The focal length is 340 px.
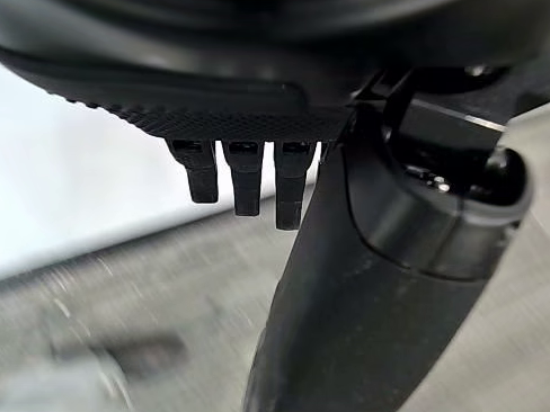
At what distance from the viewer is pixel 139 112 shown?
0.072 metres

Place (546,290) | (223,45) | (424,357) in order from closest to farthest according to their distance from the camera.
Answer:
(223,45), (424,357), (546,290)

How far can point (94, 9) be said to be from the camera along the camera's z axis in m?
0.046

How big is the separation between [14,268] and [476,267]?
64.4 centimetres

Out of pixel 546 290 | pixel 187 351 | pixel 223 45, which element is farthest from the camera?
pixel 546 290

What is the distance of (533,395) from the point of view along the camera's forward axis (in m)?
0.595

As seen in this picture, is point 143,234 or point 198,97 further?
point 143,234

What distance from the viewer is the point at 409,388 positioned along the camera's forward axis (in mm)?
76

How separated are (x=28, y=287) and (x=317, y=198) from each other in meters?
0.604

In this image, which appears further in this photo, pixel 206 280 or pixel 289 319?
pixel 206 280

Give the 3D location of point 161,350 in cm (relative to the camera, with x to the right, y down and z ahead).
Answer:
(-17.2, 22.0, 52.8)

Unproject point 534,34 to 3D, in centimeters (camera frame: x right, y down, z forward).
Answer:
(3.7, -2.4, 4.8)

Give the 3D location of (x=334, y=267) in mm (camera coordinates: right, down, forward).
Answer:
(12, 12, 68)

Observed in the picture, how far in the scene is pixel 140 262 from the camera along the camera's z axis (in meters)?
0.558

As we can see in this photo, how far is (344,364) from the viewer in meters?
0.074

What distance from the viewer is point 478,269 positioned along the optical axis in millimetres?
59

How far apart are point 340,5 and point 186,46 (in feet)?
0.073

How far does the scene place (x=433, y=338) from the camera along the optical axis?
0.220 feet

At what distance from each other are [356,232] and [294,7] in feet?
0.124

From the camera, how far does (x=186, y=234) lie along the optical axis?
578 millimetres

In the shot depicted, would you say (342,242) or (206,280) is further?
(206,280)

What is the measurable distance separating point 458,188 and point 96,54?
6.3 centimetres

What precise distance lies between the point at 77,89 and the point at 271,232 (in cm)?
54.1
